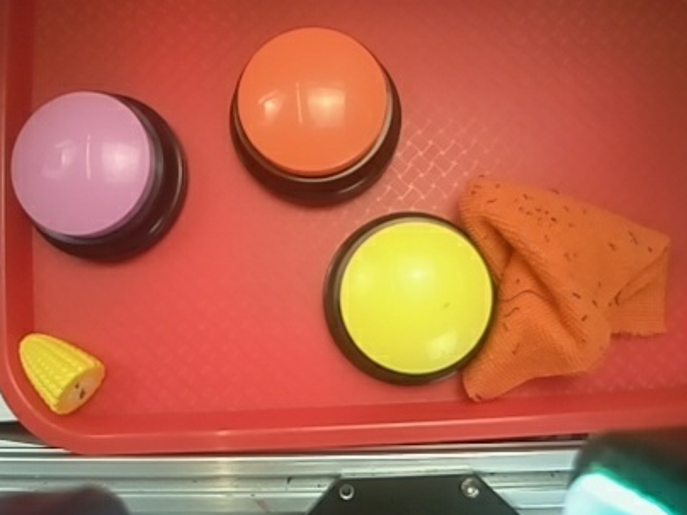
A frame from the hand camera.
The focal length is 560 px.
I'm wondering whether the yellow button near column 410, row 294 is less wide than 20cm. Answer yes or no. Yes
Give the 3D distance separating the cloth near column 568, row 289 and the tray near column 357, row 418. 12.2cm
Looking at the orange button near column 313, row 101, how wide is it? 7.8cm
distance from camera to the pink button near column 89, row 165? 26.1cm
